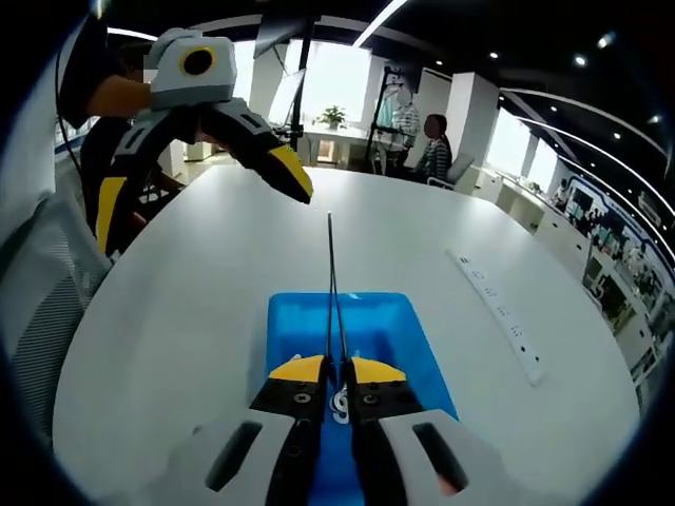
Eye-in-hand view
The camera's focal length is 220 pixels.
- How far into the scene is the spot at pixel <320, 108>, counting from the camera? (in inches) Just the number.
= 133.5
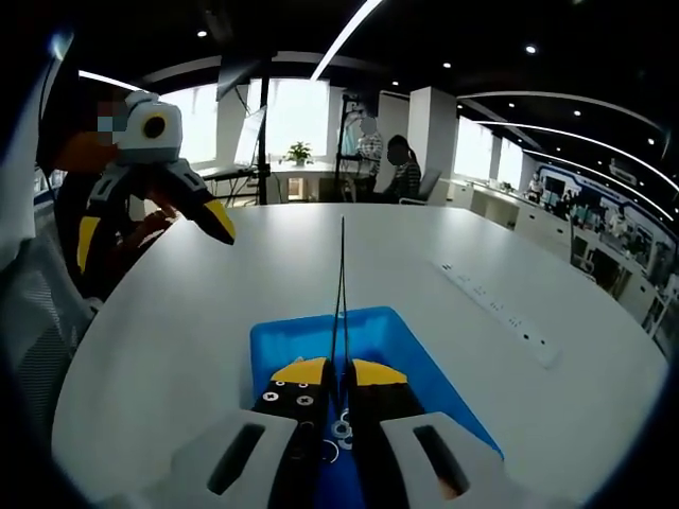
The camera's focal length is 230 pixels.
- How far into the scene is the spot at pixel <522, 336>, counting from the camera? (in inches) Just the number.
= 8.6
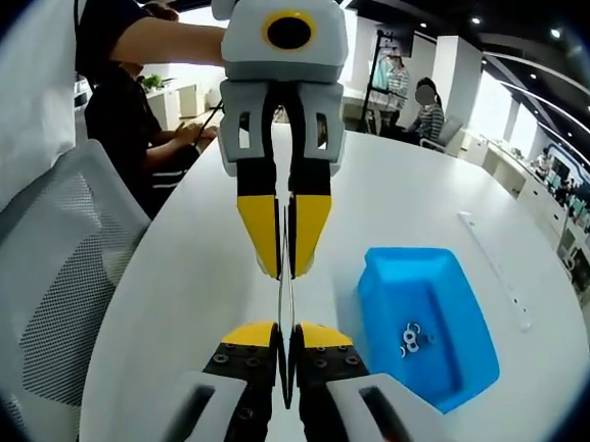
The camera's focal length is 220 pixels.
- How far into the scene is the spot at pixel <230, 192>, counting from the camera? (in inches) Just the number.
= 13.4
